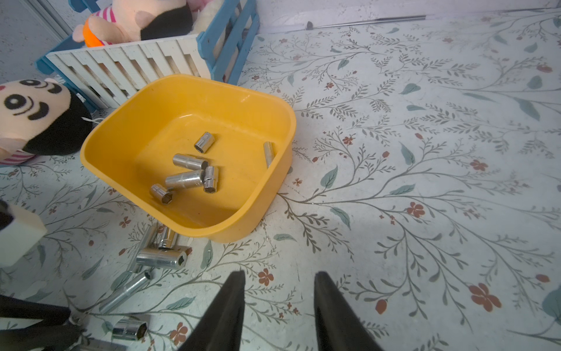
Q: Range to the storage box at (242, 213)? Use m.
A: 0.157 metres
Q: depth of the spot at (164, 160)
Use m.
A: 0.290 metres
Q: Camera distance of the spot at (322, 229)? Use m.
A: 0.206 metres
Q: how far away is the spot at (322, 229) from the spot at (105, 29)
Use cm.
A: 40.9 centimetres
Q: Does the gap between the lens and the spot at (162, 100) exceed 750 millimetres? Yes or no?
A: No
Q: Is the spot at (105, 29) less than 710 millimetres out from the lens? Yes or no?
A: Yes
